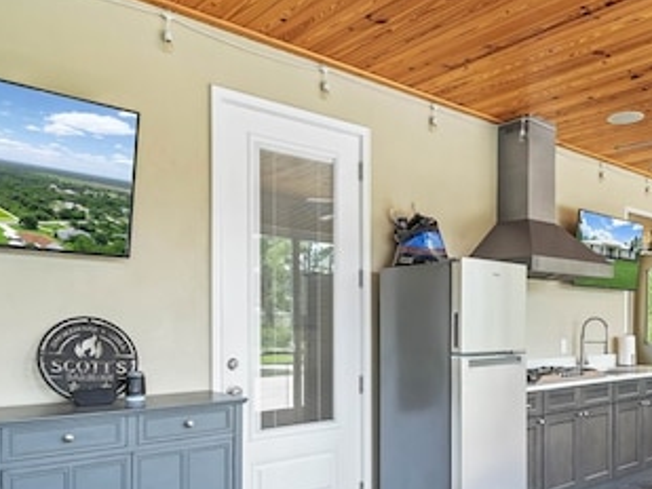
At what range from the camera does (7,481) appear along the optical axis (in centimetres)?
231

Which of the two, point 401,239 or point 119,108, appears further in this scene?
point 401,239

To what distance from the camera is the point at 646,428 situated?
4534mm

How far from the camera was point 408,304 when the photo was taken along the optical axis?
11.7ft

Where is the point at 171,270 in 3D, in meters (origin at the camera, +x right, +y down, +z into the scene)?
(-0.73, 0.15, 3.17)

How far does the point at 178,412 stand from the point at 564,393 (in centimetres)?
265

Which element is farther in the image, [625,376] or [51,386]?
[625,376]

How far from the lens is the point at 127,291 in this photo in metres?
3.04

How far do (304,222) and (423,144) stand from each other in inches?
44.0

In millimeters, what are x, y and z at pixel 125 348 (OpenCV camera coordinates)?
(-896, 500, 2957)

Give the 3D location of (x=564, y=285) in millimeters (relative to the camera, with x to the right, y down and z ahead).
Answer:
(2077, 355, 5015)

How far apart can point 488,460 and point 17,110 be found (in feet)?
9.24

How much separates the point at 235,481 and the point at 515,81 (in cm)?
292

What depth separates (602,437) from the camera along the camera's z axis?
418 cm

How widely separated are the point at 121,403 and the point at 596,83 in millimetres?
3331

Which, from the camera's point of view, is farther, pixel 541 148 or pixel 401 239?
pixel 541 148

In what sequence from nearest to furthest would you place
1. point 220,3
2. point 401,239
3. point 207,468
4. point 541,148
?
point 207,468
point 220,3
point 401,239
point 541,148

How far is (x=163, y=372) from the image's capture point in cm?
307

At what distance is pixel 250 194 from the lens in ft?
11.4

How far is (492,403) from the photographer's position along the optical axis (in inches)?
131

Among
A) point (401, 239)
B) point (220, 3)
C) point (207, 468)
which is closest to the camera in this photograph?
point (207, 468)

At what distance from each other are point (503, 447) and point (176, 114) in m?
2.53

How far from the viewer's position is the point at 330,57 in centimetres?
377
